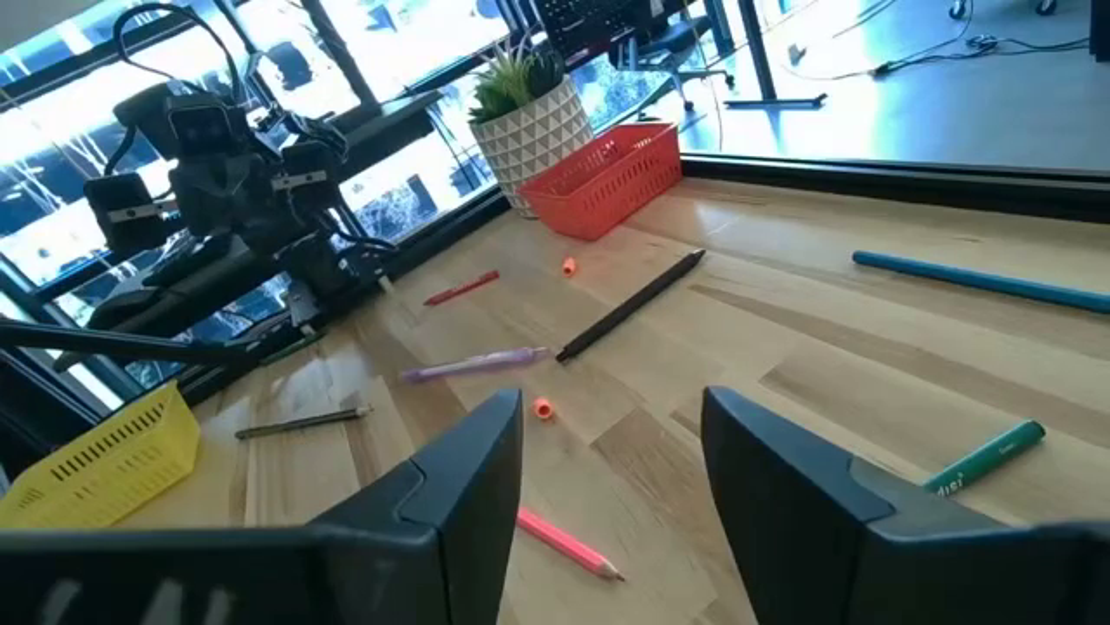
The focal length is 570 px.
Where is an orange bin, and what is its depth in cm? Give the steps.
Position in the image: (583, 197)
Edge pixels: (544, 221), (677, 136)
Size in pixels = √((677 − 544)² + (221 − 136)²) = 158 px
Real size ≈ 15.7 cm
Depth = focal length × real size / size in pixels = 570 × 15.7 / 158 = 56.6 cm
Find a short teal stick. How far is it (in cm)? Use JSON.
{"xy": [1018, 440], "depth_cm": 21.7}
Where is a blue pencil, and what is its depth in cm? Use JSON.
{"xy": [1062, 296], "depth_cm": 26.4}
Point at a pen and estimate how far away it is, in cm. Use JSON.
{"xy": [691, 259], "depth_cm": 43.5}
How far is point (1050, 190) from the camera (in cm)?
31.6
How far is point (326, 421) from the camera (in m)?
0.480
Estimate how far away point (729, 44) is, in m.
3.819
